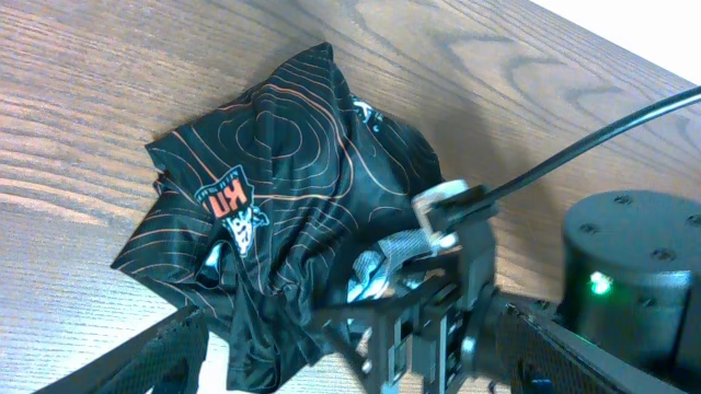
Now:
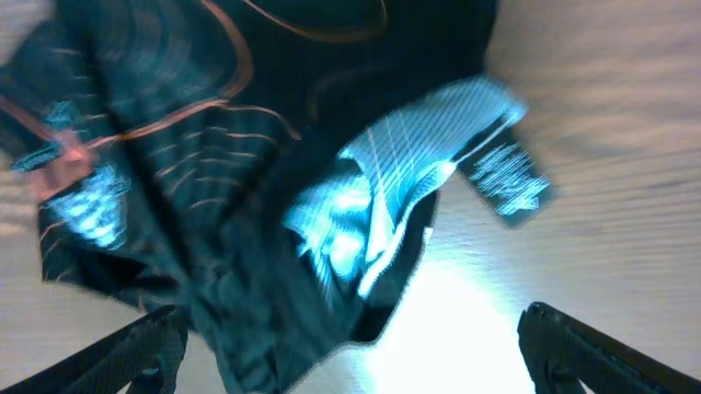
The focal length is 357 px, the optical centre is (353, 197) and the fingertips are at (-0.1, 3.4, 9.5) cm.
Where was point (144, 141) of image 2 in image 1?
[282, 203]
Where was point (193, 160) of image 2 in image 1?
[296, 220]
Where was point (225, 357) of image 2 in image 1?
[246, 354]
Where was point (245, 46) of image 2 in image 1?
[354, 178]
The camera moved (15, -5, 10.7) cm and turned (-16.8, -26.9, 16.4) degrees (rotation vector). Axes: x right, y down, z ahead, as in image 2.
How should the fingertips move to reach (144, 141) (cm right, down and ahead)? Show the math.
Same point in image 1: (282, 203)
Lens distortion: small
With the camera's turn undone = (282, 203) rotated by (16.8, 26.9, -16.4) degrees = (441, 90)
Disparity in x = 441 - 144 = 297 px
Pixels from centre = 441 - 353 = 88 px
Depth = (focal length × move right - pixels from centre × move ahead) / disparity = (357 × 15 - 88 × 10.7) / 297 = (5355 - 941.6) / 297 = 4413.4 / 297 = 14.9 cm
Right of the camera = (x - centre x) × depth / focal length = (144 - 353) × 14.9 / 357 = -8.7 cm
Down from the camera = (y - centre y) × depth / focal length = (141 - 197) × 14.9 / 357 = -2.3 cm
From the fingertips = (right, down, depth) - fingertips = (-8.7, -2.3, 14.9) - (-0.1, 3.4, 9.5) = (-8.6, -5.7, 5.4) cm
Between the fingers? no
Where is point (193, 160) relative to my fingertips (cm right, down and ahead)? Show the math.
Same point in image 1: (296, 220)
Lens distortion: small
With the camera's turn undone = (296, 220) rotated by (16.8, 26.9, -16.4) degrees = (461, 103)
Disparity in x = 461 - 193 = 268 px
Pixels from centre = 461 - 353 = 108 px
Depth = (focal length × move right - pixels from centre × move ahead) / disparity = (357 × 15 - 108 × 10.7) / 268 = (5355 - 1155.6) / 268 = 4199.4 / 268 = 15.7 cm
Right of the camera = (x - centre x) × depth / focal length = (193 - 353) × 15.7 / 357 = -7.0 cm
Down from the camera = (y - centre y) × depth / focal length = (160 - 197) × 15.7 / 357 = -1.6 cm
From the fingertips = (right, down, depth) - fingertips = (-7.0, -1.6, 15.7) - (-0.1, 3.4, 9.5) = (-6.9, -5.0, 6.2) cm
Between the fingers? no
